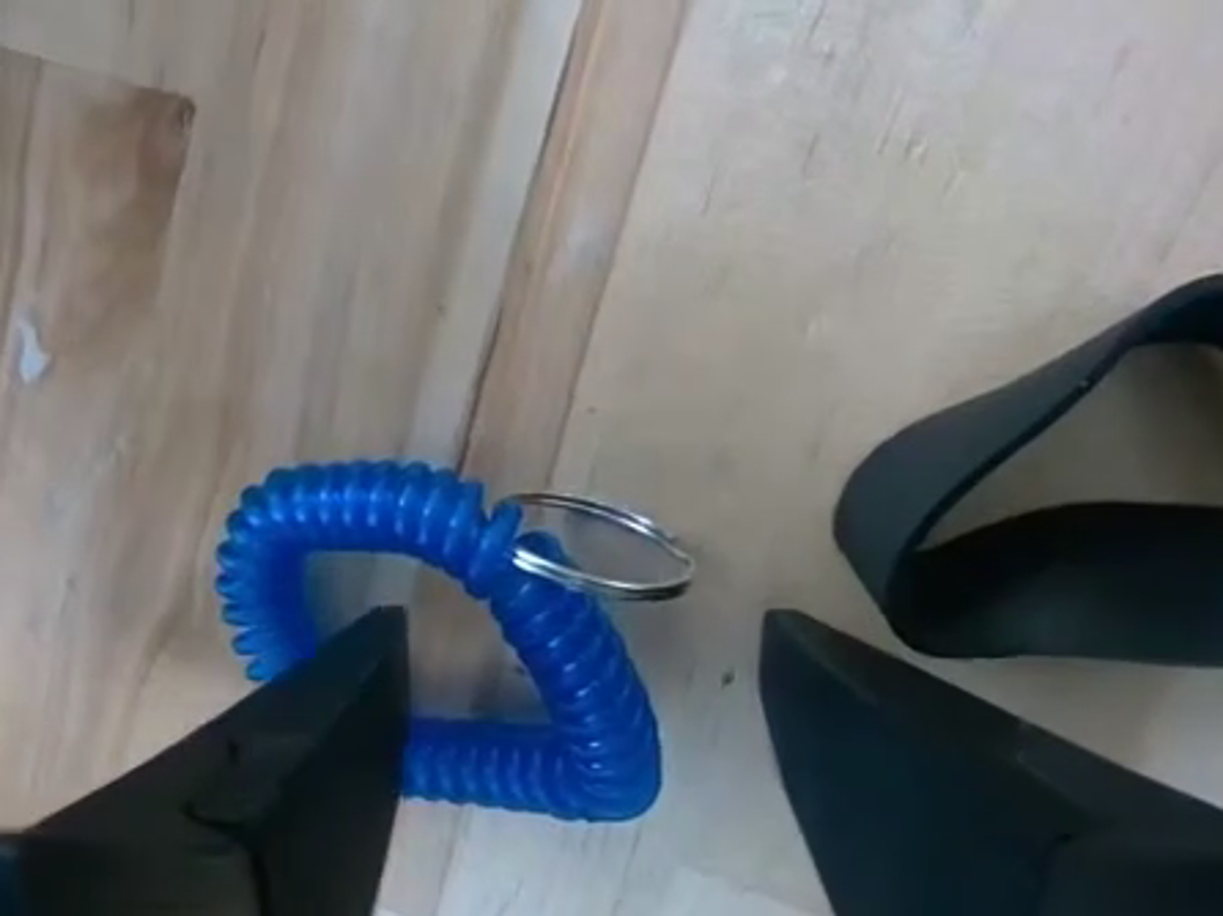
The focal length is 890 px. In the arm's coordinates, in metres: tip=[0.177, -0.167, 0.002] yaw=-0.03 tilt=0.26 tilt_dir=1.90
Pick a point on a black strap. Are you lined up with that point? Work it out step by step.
Black strap: pixel (1164, 585)
Going straight down, the gripper lands at: (578, 655)
Offset right in the picture ≈ 0.058 m
Offset up in the picture ≈ 0.013 m
Picture right, in the arm's axes = (cos(yaw), sin(yaw)) = (cos(-0.03), sin(-0.03)) = (1.000, -0.030)
Picture up, in the arm's axes = (-sin(yaw), cos(yaw)) = (0.030, 1.000)
Move = offset right × picture right + offset up × picture up = 0.058 × (1.000, -0.030) + 0.013 × (0.030, 1.000) = (0.058, 0.011) m
New position = tip + move = (0.177, -0.167) + (0.058, 0.011) = (0.235, -0.156) m
Length of the move = √(0.058² + 0.011²) = 0.059 m
Lined up (within 0.02 m)? 0.059 ≥ 0.02, so no
